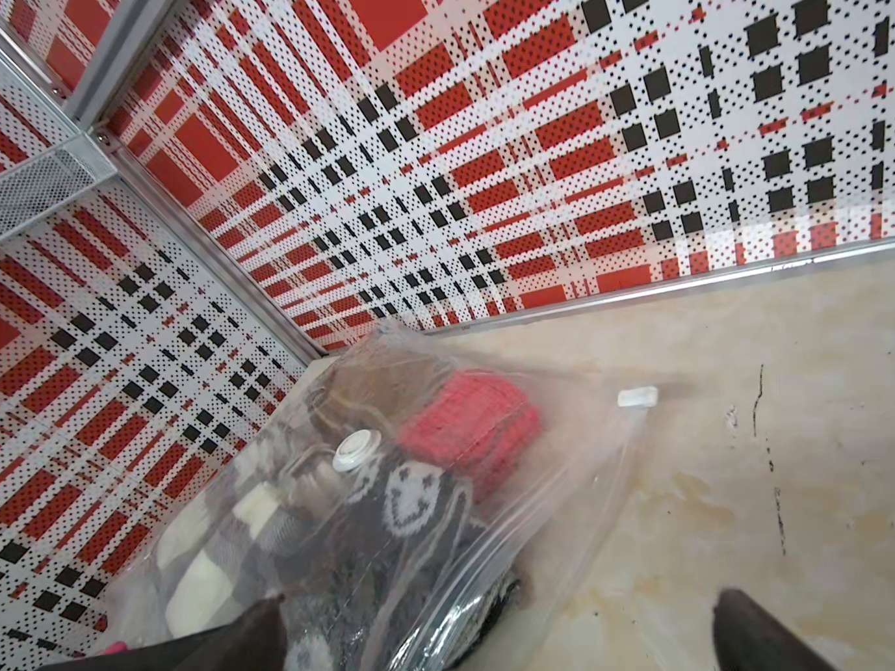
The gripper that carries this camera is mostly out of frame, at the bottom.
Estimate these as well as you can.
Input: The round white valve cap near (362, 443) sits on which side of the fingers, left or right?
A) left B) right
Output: A
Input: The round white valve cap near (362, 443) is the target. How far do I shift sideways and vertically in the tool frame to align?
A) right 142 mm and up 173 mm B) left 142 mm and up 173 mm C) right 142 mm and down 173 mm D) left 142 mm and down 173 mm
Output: D
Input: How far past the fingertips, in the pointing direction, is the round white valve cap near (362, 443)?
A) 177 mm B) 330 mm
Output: B
